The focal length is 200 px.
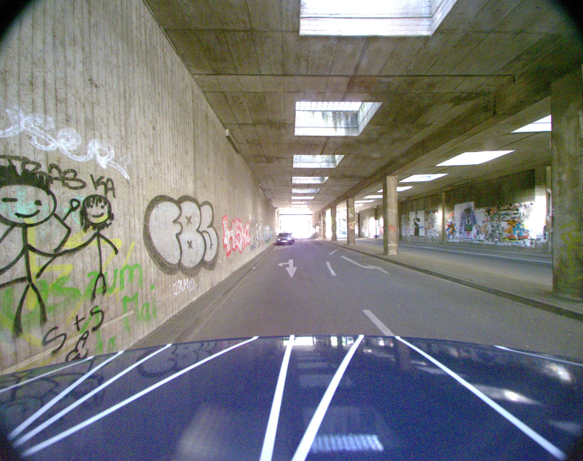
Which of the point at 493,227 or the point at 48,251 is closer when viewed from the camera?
the point at 48,251

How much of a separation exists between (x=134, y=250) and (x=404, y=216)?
26.4 m

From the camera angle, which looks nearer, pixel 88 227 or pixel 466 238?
pixel 88 227

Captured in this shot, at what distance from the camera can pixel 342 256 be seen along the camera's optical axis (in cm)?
1231

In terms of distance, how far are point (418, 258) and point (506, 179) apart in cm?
830

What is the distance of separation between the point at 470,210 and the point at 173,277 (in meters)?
19.3

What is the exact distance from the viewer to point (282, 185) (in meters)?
15.0

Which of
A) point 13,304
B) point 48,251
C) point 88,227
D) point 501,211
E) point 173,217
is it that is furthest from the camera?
point 501,211

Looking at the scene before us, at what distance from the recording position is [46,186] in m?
1.81

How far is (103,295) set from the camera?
2.32 metres

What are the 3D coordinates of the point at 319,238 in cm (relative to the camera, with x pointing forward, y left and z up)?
(3443, -459, -97)

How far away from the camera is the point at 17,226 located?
1587 mm

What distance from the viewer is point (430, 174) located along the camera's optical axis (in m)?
12.5

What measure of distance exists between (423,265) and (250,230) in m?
8.11

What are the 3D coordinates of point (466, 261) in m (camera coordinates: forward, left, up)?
(9.63, -8.16, -1.36)

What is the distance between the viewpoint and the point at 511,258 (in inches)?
407

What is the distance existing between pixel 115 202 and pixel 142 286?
1.20m

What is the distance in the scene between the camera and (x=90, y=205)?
7.19ft

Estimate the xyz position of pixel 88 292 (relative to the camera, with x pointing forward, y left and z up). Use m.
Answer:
(2.18, 2.17, -0.64)

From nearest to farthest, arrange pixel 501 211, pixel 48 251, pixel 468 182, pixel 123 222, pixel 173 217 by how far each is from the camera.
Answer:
1. pixel 48 251
2. pixel 123 222
3. pixel 173 217
4. pixel 501 211
5. pixel 468 182

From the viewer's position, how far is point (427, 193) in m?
19.5

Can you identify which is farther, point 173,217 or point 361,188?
point 361,188

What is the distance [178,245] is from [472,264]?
1112cm
